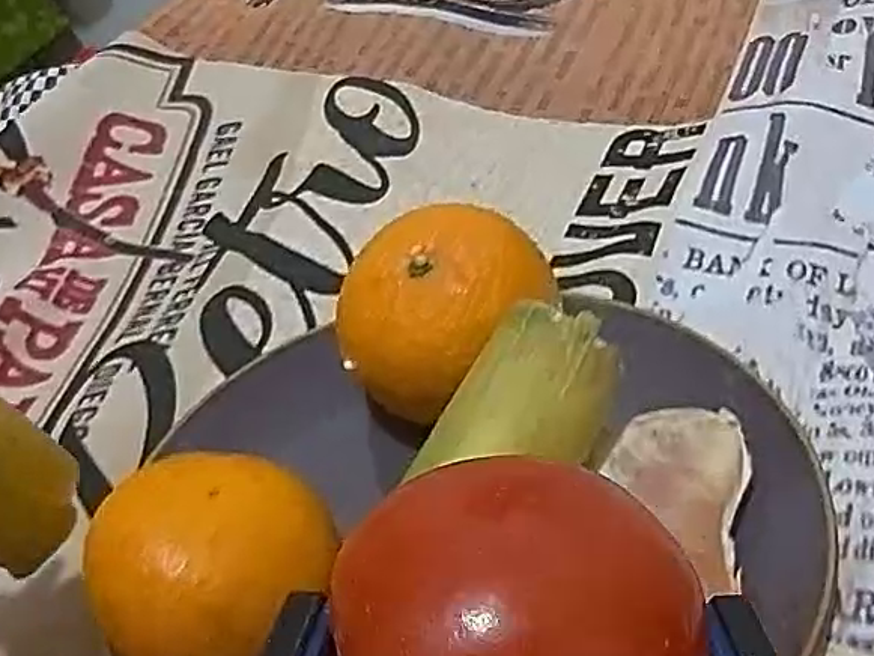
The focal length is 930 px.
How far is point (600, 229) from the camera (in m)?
0.348
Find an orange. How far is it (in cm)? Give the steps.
Location: (432, 285)
Edge pixels: (355, 378), (508, 221)
Apparent span = √((508 − 355)² + (378 − 221)²) = 219 px
Actual span ≈ 6.3 cm
Distance from the camera = focal length × actual span / apparent span = 930 × 6.3 / 219 = 26.8 cm
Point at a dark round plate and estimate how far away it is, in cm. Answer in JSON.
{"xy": [291, 406], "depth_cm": 28.4}
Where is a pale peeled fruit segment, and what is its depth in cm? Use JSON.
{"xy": [683, 467], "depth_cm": 23.7}
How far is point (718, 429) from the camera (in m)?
0.249
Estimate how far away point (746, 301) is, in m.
0.307
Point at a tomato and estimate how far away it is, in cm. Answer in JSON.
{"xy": [516, 617], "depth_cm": 9.4}
